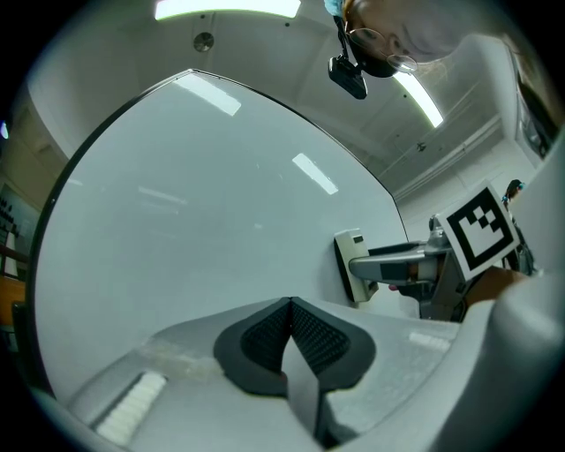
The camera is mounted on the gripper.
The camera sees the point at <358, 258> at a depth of 6.7 in.
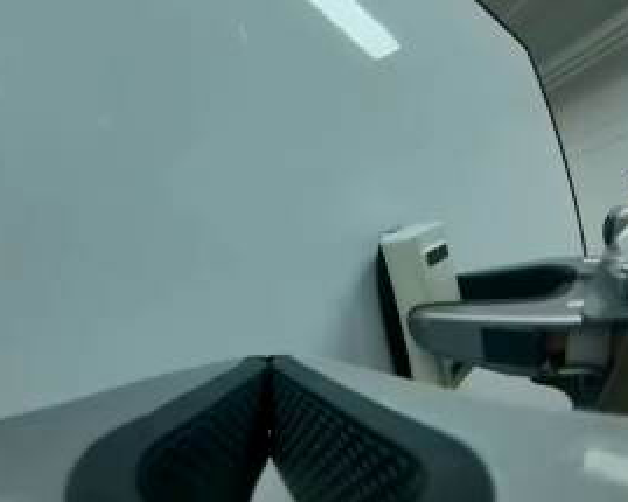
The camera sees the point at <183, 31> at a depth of 7.2 in.
